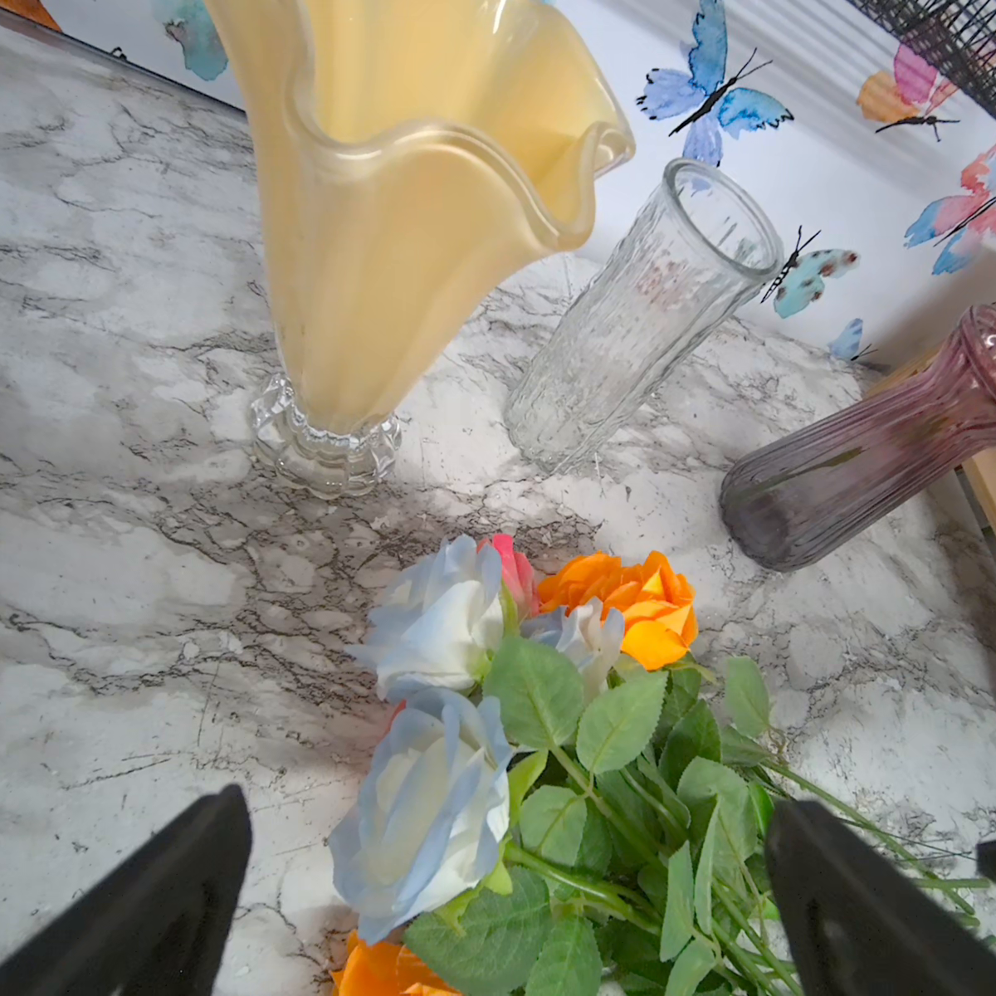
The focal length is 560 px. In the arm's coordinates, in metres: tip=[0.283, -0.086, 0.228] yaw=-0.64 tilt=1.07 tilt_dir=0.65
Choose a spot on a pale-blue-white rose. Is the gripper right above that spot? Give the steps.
Pale-blue-white rose: at (433, 810)
Spot straight below the gripper: (352, 842)
Error right in the image ≈ 0.020 m
Error up in the image ≈ 0.009 m
Image right, in the arm's axes = (cos(yaw), sin(yaw)) = (cos(-0.64), sin(-0.64)) = (0.802, -0.597)
Image up, in the arm's axes = (-sin(yaw), cos(yaw)) = (0.597, 0.802)
Move = error right · image right + error up · image up = 0.020 · (0.802, -0.597) + 0.009 · (0.597, 0.802) = (0.021, -0.005) m
New position = tip + move = (0.283, -0.086) + (0.021, -0.005) = (0.304, -0.091) m
Distance to move = √(0.021² + (-0.005)²) = 0.022 m
Lined up (within 0.02 m)? 0.022 ≥ 0.02, so no
